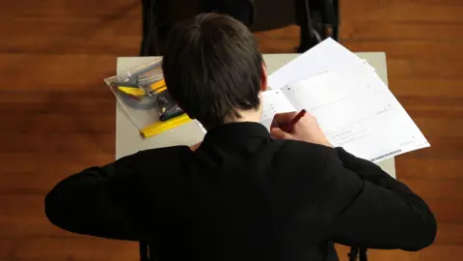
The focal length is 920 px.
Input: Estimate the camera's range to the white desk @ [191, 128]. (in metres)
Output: Depth: 2.029m.
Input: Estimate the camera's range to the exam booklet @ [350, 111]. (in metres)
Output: Depth: 1.970m.
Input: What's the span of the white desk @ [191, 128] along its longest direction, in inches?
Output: Looks like 23.7in.
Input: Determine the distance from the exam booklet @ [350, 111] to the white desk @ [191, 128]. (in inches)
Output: My estimate is 13.8in.
